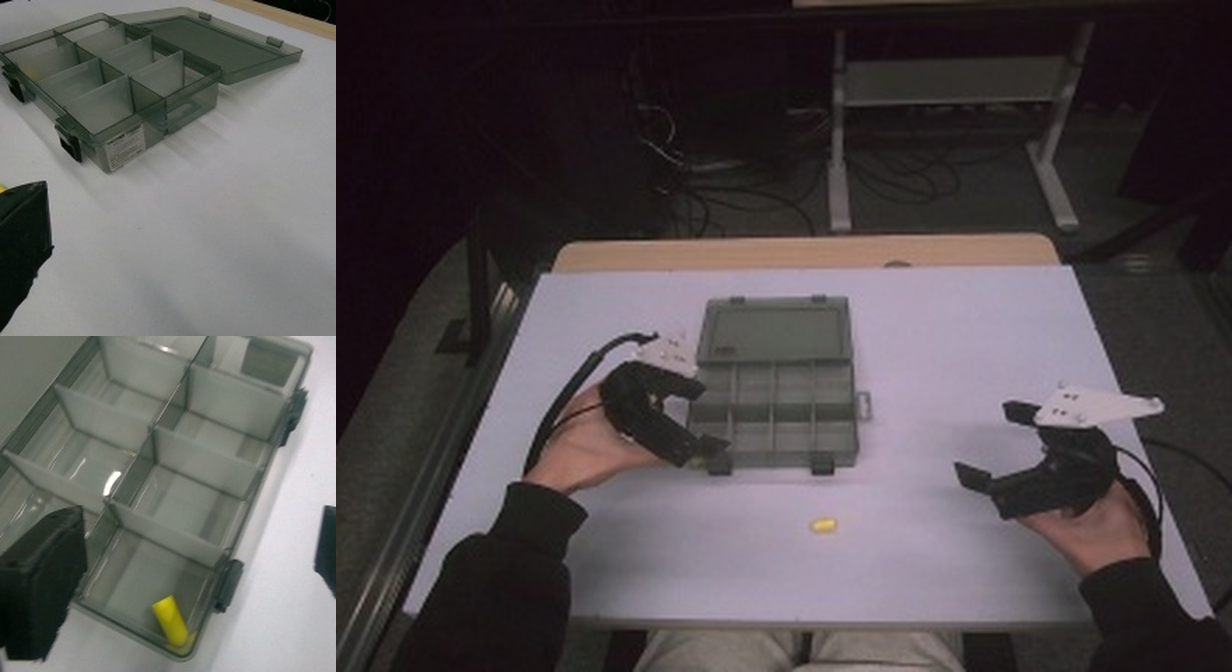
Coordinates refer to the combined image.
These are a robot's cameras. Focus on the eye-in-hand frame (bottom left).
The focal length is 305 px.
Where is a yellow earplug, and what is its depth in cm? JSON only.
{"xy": [171, 621], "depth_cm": 15.6}
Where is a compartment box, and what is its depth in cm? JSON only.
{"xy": [173, 462], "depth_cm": 19.2}
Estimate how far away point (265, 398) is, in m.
0.178
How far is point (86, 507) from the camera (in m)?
0.187
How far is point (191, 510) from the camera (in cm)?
19.2
